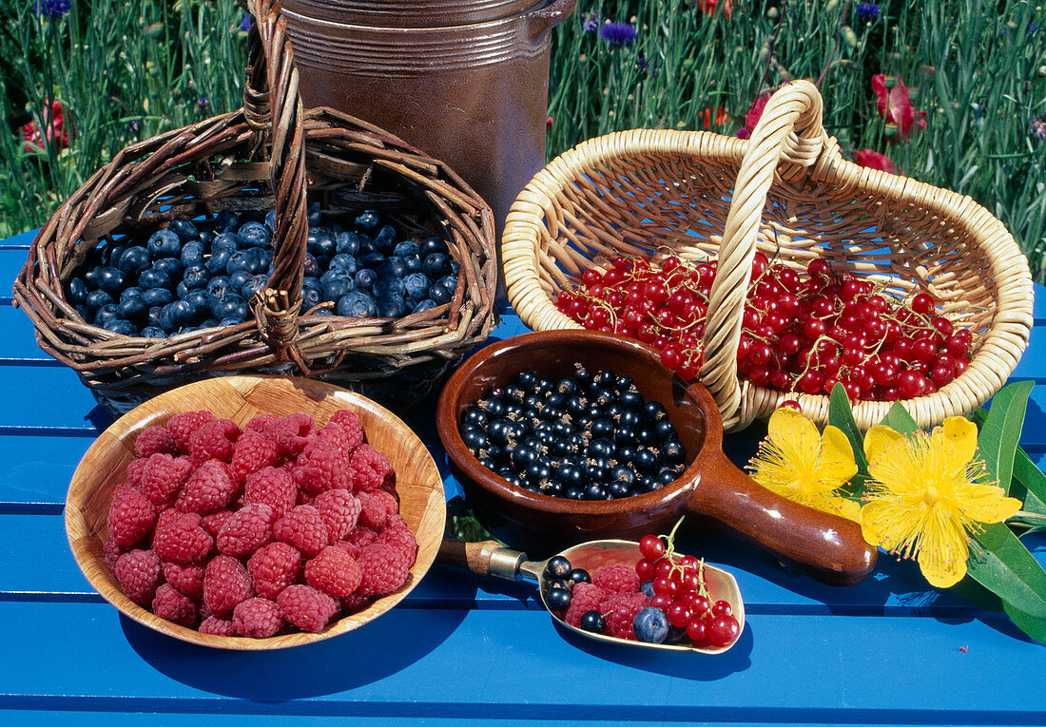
Q1. How wide is the raspberry in bowl near 254,511, so I know how far to open the claw in cm? Leave out the unit.
A1. 14.1

Q2. At what distance from the camera does the red currant cluster near 782,328 appear in cm? Leave out the unit.
A2. 54.9

Q3. Please, the length of the wicker basket near 783,224 in cm? Leave out the unit.
A3. 26.2

Q4. Tell me the actual length of the brown ceramic pot near 659,506. I need it in cm. Leave out the unit.
A4. 18.4

